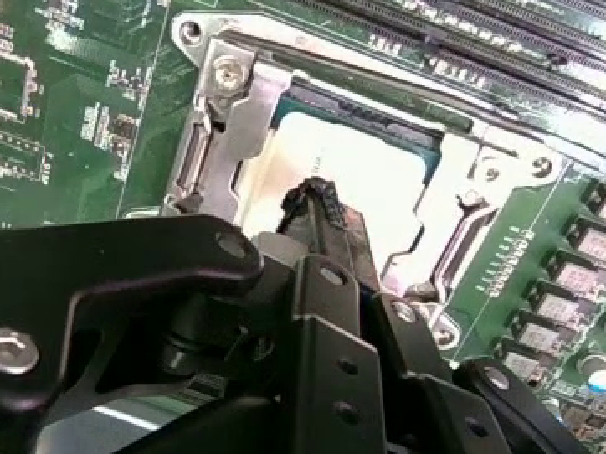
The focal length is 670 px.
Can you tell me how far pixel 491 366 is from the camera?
127mm

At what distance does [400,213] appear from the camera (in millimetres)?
176

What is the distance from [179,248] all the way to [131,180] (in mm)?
85

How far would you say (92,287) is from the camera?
88 millimetres

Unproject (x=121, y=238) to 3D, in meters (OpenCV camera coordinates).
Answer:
(-0.028, 0.002, 0.101)

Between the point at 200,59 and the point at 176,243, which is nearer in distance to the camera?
the point at 176,243

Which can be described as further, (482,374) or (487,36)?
(487,36)

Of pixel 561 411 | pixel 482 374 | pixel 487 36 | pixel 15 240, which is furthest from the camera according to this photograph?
pixel 561 411

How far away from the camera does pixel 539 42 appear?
159 mm

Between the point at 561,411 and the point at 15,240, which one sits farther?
the point at 561,411

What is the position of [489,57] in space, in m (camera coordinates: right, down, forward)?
(0.044, -0.040, 0.162)

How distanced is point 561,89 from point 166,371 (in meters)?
0.117

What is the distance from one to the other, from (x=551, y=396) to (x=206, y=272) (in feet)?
0.465

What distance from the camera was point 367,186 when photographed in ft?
0.565

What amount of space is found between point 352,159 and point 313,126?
0.042ft

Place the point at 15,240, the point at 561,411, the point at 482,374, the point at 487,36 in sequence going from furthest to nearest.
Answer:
the point at 561,411, the point at 487,36, the point at 482,374, the point at 15,240

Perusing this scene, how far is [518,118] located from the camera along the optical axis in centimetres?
16.9

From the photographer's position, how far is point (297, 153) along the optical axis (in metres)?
0.170

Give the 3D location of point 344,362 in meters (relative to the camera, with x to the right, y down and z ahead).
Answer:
(0.006, 0.020, 0.096)

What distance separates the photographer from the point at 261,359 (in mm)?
110

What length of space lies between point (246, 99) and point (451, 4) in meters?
0.053

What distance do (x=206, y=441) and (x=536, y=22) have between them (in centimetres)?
12.6

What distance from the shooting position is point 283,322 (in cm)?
10.8
